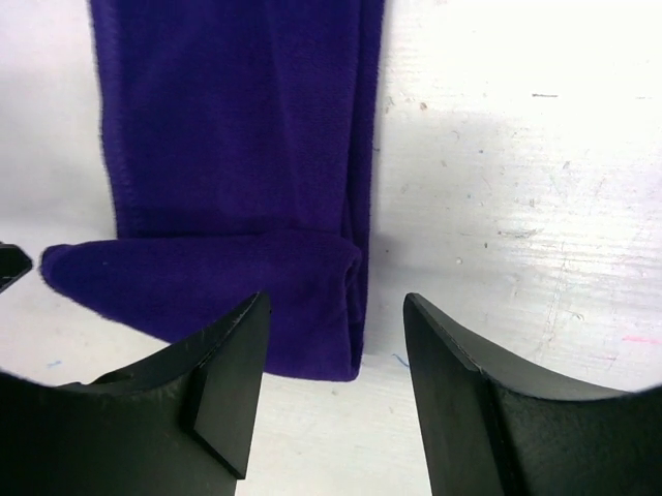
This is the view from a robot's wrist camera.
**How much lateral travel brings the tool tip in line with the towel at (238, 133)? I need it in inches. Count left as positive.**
1.9

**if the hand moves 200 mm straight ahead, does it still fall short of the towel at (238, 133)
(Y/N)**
N.

